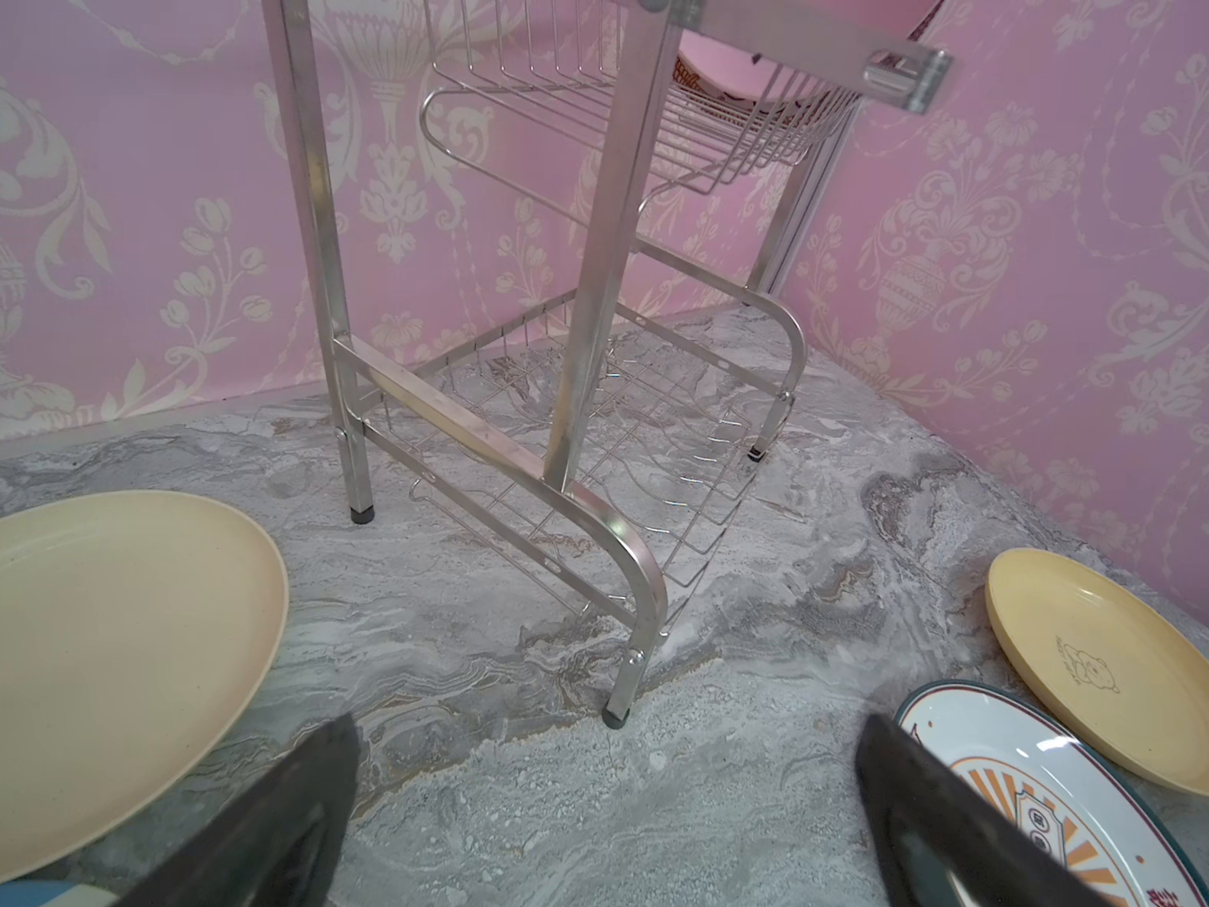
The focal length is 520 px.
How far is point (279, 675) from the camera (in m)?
0.301
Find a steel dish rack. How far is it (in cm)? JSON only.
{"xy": [615, 444], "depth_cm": 51.8}
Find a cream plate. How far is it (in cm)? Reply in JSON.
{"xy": [80, 635], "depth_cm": 28.6}
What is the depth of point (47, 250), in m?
0.340
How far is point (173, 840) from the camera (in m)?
0.242
